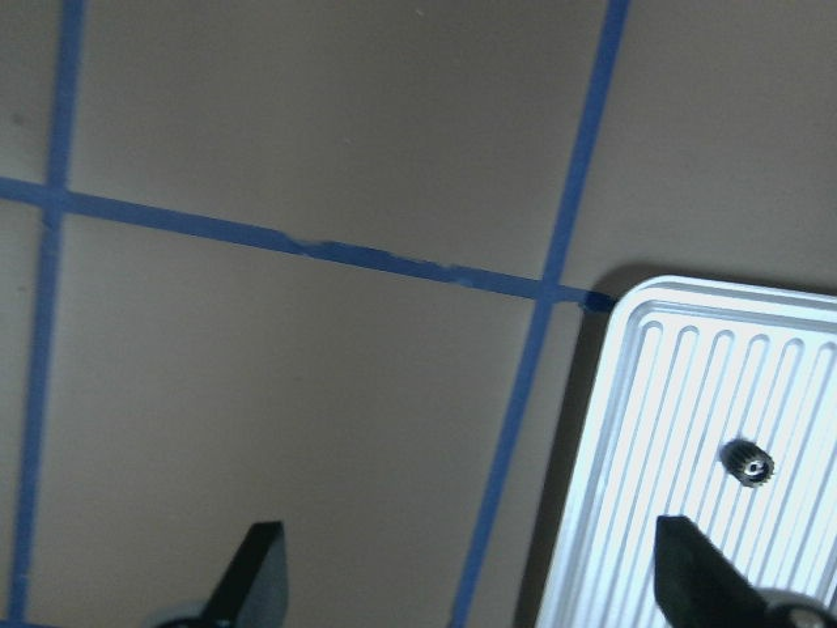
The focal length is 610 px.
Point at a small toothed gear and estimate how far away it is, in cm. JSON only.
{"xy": [748, 463], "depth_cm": 32.8}
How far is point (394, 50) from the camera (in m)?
0.28
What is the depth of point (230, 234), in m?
0.29
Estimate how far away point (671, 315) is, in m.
0.32
